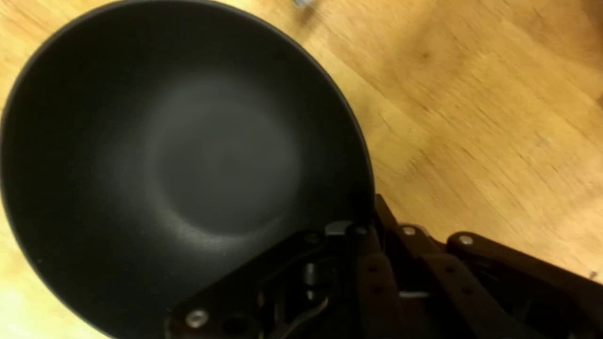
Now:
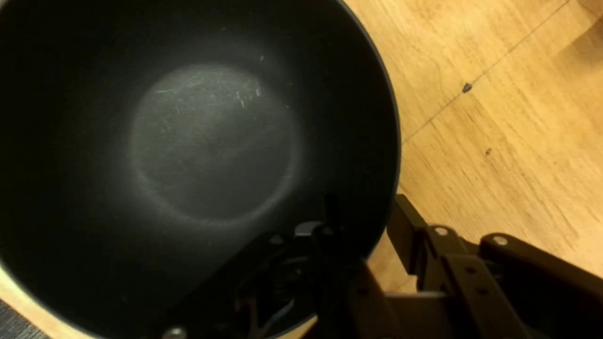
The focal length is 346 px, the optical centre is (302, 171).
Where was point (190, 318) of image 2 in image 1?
on the gripper
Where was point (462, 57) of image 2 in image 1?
[589, 257]
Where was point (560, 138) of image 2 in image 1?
out of view
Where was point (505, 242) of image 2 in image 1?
on the gripper
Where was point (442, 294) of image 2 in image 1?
on the gripper
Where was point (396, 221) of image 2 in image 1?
on the gripper
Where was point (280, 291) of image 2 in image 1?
on the gripper
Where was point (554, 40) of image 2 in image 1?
out of view
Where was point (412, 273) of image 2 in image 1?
on the gripper
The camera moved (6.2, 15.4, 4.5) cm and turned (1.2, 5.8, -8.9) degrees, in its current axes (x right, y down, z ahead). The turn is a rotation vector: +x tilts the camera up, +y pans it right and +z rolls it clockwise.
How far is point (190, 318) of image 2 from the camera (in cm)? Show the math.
Same point in image 1: it moves with the camera, so can't triangulate
Depth: about 8.4 cm
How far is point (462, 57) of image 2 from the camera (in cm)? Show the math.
Same point in image 1: (589, 257)
Lens distortion: small
With the camera's turn undone = (589, 257) rotated by (-1.2, -5.8, 8.9) degrees = (520, 296)
Disparity in y = 296 - 57 = 239 px
Pixels from centre = 296 - 171 = 125 px
Depth = (focal length * move down - pixels from centre * move ahead) / disparity = (346 * 15.4 - 125 * 4.5) / 239 = (5328.4 - 562.5) / 239 = 4765.9 / 239 = 19.9 cm
